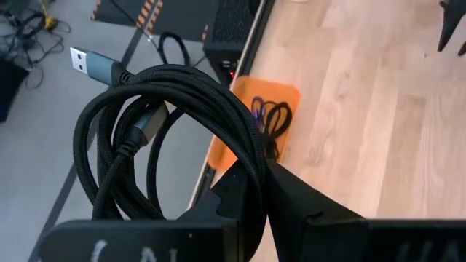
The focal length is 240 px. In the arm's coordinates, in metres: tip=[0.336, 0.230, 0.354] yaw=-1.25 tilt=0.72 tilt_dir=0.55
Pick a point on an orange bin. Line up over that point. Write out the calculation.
Orange bin: at (250, 87)
Going straight down, the gripper lands at: (279, 208)
Error right in the image ≈ -0.042 m
Error up in the image ≈ 0.229 m
Image right, in the arm's axes = (cos(yaw), sin(yaw)) = (cos(-1.25), sin(-1.25)) = (0.315, -0.949)
Image up, in the arm's axes = (-sin(yaw), cos(yaw)) = (0.949, 0.315)
Move = error right × image right + error up × image up = -0.042 × (0.315, -0.949) + 0.229 × (0.949, 0.315) = (0.204, 0.112) m
Goal = tip + move = (0.336, 0.230) + (0.204, 0.112) = (0.540, 0.342) m
Length of the move = √(0.204² + 0.112²) = 0.233 m
Lined up before the move (within 0.02 m)? 0.233 ≥ 0.02, so no
